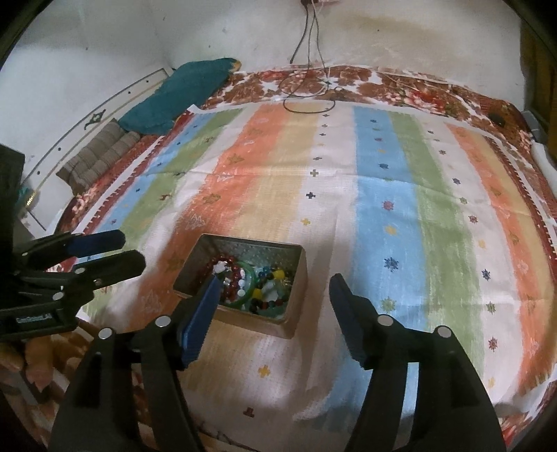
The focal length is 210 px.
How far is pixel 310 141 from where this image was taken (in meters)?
0.489

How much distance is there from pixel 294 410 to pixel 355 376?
78mm

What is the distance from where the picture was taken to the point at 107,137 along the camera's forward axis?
660mm

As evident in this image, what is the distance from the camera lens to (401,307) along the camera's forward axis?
230 mm

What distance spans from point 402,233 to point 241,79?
1.023m

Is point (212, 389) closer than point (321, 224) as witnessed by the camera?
Yes

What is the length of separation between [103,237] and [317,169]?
0.378 m

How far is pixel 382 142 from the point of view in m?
0.453

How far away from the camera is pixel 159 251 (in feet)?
1.120

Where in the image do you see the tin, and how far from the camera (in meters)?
(300,274), 0.227 meters

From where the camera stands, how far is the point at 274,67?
0.872 m

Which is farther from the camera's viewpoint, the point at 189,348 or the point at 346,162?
the point at 346,162

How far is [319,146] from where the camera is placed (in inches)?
18.41

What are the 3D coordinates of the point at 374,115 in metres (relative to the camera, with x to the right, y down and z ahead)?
(0.300, -0.351, 0.552)

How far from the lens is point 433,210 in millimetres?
312

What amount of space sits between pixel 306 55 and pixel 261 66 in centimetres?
24.7

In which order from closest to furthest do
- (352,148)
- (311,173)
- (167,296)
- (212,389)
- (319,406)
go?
(319,406)
(212,389)
(167,296)
(311,173)
(352,148)

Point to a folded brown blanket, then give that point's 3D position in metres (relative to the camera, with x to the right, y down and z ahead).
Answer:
[101,153], at (-0.738, -0.311, 0.627)

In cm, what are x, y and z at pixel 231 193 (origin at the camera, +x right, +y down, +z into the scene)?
(-9.1, -6.7, 41.1)
